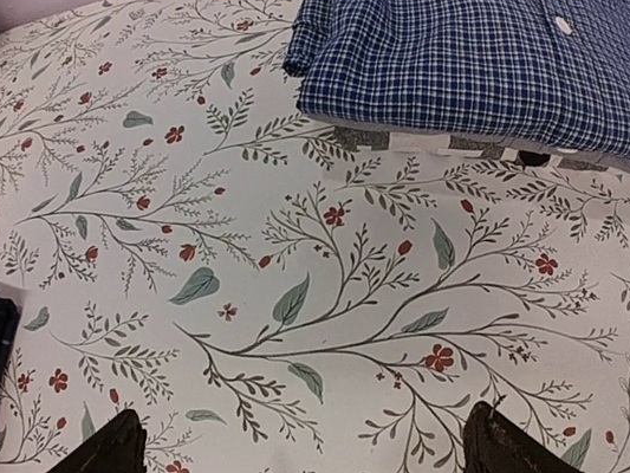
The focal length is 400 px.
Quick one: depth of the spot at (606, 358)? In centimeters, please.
about 20 cm
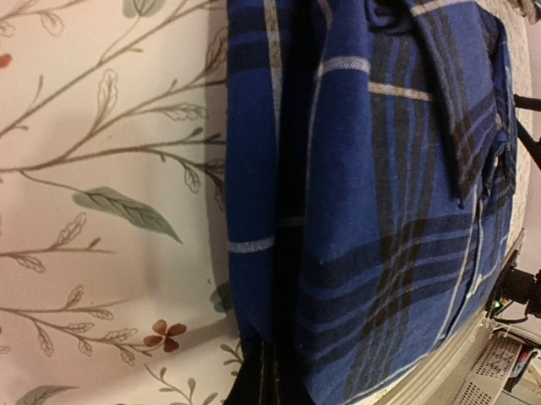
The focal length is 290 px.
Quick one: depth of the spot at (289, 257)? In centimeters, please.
about 10 cm
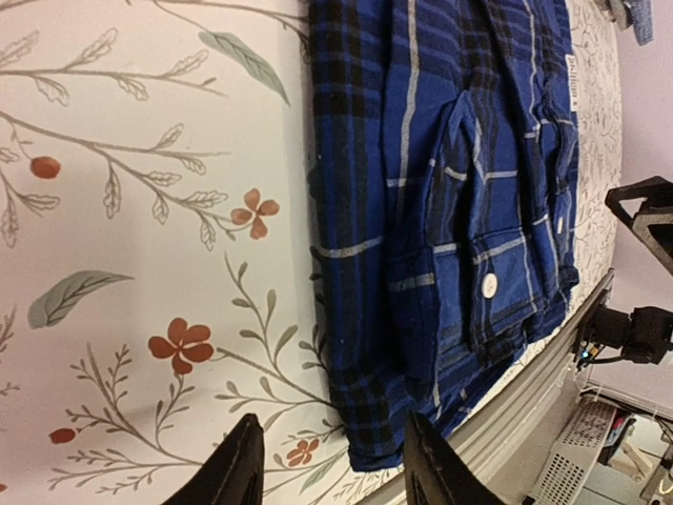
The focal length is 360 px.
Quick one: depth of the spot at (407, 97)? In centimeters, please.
about 12 cm
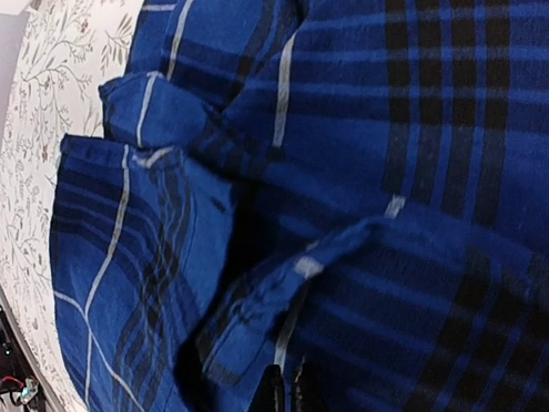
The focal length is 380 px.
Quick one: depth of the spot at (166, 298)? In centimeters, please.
about 13 cm
